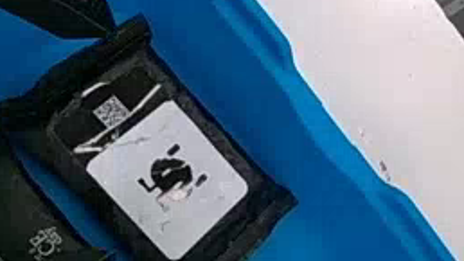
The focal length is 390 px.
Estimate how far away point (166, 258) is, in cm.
19.9
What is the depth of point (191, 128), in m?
0.210
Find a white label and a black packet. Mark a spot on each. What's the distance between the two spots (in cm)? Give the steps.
White label: at (162, 171), depth ≈ 20.2 cm
Black packet: at (116, 125), depth ≈ 19.8 cm
Offset in the image plane ≈ 3.3 cm
Depth offset = 20.2 - 19.8 = 0.4 cm
Total distance = sqrt(offset in the image plane^2 + depth offset^2) = sqrt(3.3^2 + 0.4^2) = 3.3 cm
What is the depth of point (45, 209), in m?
0.183
